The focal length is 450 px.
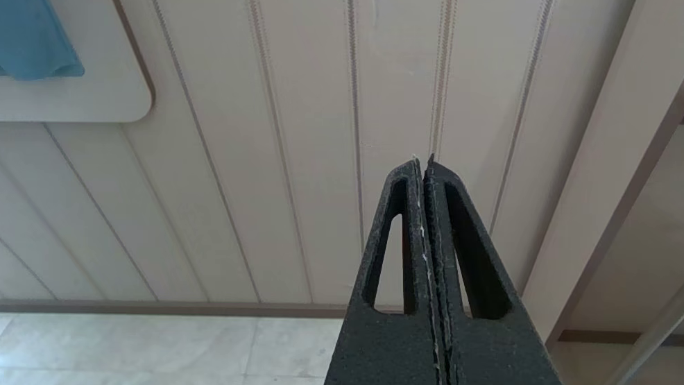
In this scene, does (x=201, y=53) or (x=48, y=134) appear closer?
(x=201, y=53)

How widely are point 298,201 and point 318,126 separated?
17.1 centimetres

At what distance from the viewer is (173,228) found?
89.4cm

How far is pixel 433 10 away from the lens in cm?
55.1

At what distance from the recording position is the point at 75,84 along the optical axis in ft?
2.183

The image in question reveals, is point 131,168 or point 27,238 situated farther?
point 27,238

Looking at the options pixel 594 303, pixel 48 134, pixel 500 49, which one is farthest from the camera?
pixel 594 303

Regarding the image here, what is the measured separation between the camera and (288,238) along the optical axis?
0.882 m

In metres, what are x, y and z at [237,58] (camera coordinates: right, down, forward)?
(-0.139, -0.181, 0.627)

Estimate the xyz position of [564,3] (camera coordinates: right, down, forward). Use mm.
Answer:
(269, -230, 525)

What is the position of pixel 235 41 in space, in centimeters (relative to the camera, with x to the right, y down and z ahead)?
(-13.8, -19.9, 60.9)

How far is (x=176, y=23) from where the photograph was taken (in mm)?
602

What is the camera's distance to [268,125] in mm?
701

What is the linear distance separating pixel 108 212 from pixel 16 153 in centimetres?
16.8

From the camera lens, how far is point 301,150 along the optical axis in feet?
2.387

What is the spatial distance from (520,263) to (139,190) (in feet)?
2.367

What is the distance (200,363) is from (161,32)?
2.342 ft

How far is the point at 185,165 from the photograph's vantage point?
77.3 centimetres

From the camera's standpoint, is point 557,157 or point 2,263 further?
point 2,263

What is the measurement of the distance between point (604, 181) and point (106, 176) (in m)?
0.776

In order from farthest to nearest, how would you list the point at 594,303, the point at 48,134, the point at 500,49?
the point at 594,303 > the point at 48,134 > the point at 500,49

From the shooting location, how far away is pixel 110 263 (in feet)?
3.268

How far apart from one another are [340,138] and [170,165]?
29.2 centimetres
